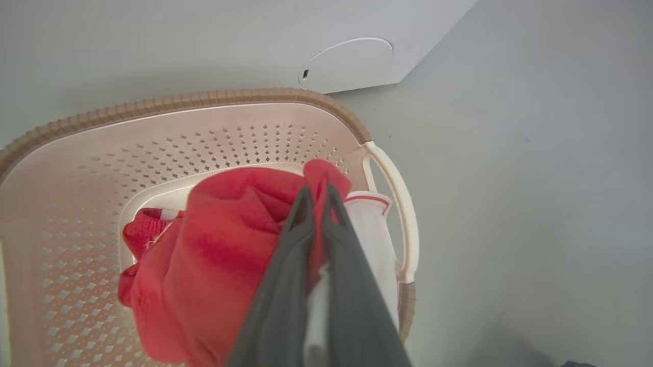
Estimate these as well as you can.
Seen from the camera, the basket at (203, 98) lies at a depth of 0.209 m.
Of pixel (140, 172) and pixel (78, 40), the one farther from the camera is pixel (140, 172).
The actual distance between the basket at (203, 98) and pixel (567, 104) is close to 0.638 m.
Pixel (572, 130) and pixel (199, 142) sit about 0.640 m from each other.
Measured from the camera, pixel (199, 142) is 0.259 m away.
